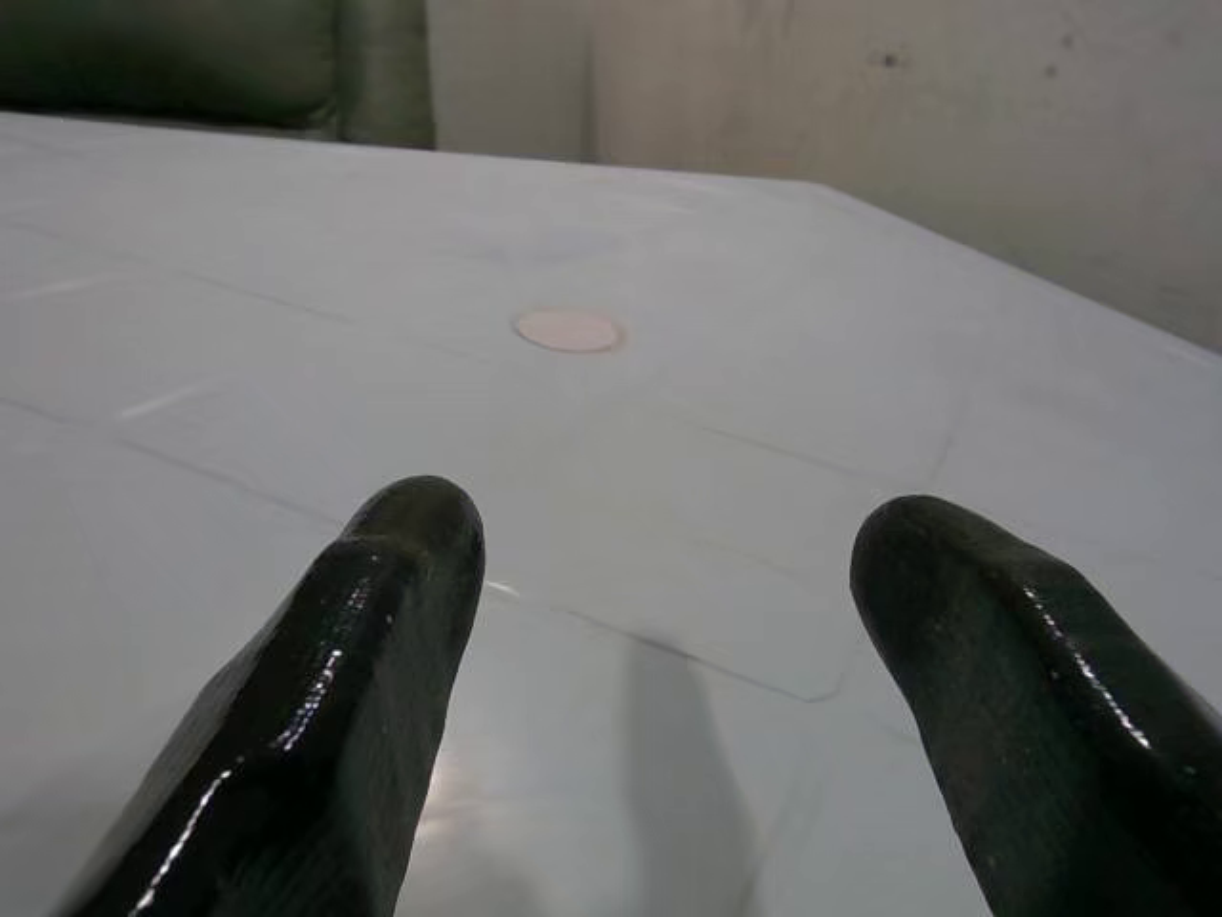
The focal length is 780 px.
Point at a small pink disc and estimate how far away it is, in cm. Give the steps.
Location: (571, 333)
Endpoints: (514, 330), (623, 330)
Apparent size = 623 - 514 = 109 px
Physical size ~ 5.8 cm
Depth = focal length * physical size / apparent size = 780 * 5.8 / 109 = 41.5 cm
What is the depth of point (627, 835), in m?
0.165
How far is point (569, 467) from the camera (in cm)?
28.6
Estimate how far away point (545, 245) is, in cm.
53.1
